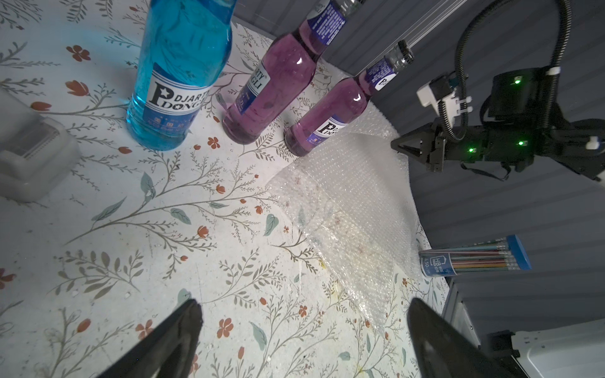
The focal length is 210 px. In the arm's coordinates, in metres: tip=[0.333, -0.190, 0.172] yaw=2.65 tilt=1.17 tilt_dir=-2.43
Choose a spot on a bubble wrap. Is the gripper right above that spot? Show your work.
Bubble wrap: pixel (343, 202)
Spot straight below the gripper: (193, 320)
Error right in the picture ≈ 0.234 m
Error up in the picture ≈ 0.196 m
Picture right, in the arm's axes = (cos(yaw), sin(yaw)) = (cos(2.65), sin(2.65)) = (-0.882, 0.472)
Picture up, in the arm's axes = (-sin(yaw), cos(yaw)) = (-0.472, -0.882)
Move = error right × picture right + error up × picture up = 0.234 × (-0.882, 0.472) + 0.196 × (-0.472, -0.882) = (-0.299, -0.062) m
Target = tip + move = (0.333, -0.190) + (-0.299, -0.062) = (0.034, -0.252) m
Length of the move = √((-0.299)² + (-0.062)²) = 0.305 m
Lined up (within 0.02 m)? 0.305 ≥ 0.02, so no
